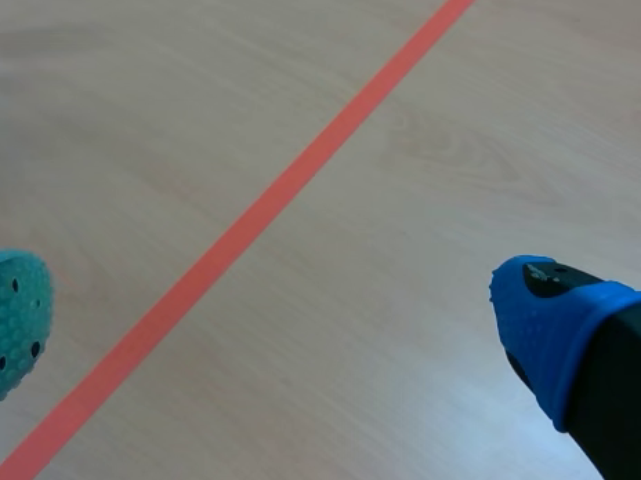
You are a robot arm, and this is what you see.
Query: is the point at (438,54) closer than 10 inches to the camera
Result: No.
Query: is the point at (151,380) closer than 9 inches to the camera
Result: No.
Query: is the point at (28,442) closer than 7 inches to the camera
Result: No.
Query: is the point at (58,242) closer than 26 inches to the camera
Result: Yes.
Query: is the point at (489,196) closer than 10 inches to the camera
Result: No.
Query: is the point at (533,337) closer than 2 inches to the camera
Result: No.
